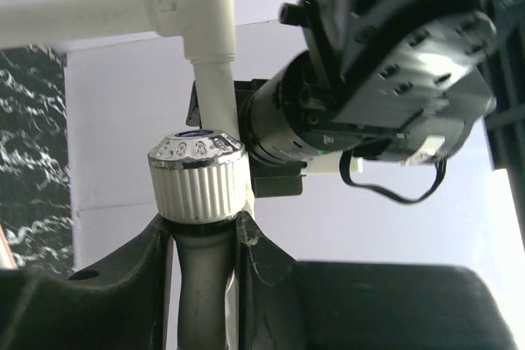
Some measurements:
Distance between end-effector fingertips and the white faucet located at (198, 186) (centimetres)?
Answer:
about 4.2 cm
